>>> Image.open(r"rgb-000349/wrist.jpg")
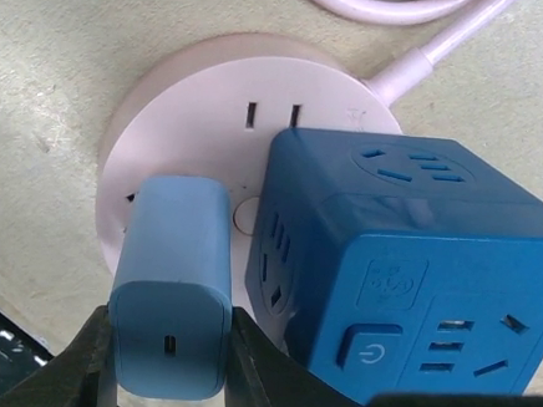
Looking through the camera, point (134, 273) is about 0.115 m away.
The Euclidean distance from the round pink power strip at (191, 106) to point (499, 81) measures 0.112 m.
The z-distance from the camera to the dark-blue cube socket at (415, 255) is 0.113 m.
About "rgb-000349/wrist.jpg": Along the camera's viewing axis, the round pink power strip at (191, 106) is 0.148 m out.
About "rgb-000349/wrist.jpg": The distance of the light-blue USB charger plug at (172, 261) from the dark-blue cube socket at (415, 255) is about 0.051 m.
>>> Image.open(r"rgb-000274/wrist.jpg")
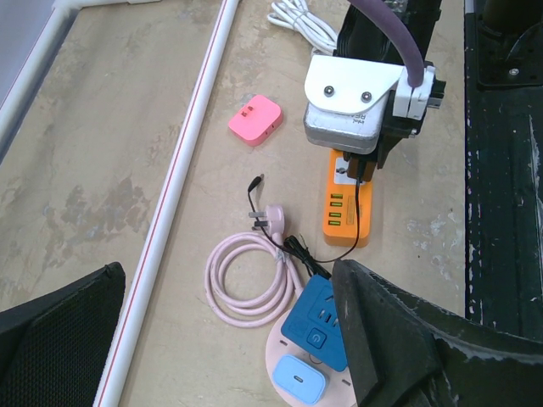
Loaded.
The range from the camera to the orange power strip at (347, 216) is 0.391 m.
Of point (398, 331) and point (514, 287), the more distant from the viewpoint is point (514, 287).
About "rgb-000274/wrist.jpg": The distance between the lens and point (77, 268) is 0.474 m.
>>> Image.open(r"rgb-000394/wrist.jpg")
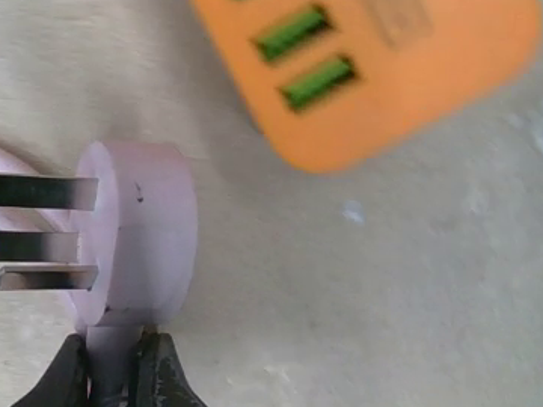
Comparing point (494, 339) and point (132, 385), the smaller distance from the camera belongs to point (132, 385).
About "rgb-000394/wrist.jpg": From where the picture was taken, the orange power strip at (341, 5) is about 0.111 m away.
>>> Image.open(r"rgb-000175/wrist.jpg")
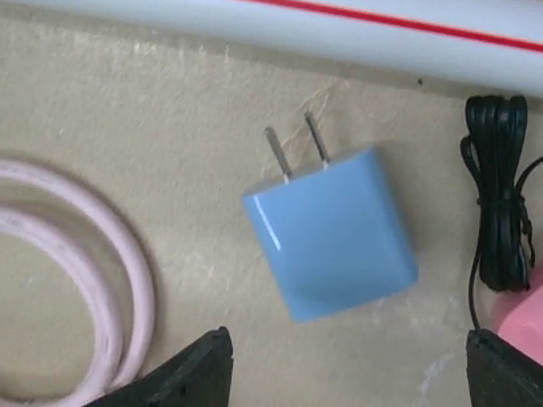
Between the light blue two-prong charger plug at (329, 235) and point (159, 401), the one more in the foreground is point (159, 401).
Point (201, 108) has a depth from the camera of 0.193 m.
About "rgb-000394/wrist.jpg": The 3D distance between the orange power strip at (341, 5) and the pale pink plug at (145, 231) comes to 0.052 m.
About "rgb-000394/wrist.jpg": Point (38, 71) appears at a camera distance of 0.139 m.
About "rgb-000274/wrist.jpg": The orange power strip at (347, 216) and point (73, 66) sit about 0.588 m from each other.
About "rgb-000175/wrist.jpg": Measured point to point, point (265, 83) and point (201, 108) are 0.023 m apart.
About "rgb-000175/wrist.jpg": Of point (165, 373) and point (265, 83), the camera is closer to point (165, 373).
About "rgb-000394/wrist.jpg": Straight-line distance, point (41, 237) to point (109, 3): 0.052 m.
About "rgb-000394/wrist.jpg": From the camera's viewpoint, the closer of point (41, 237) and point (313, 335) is point (41, 237).
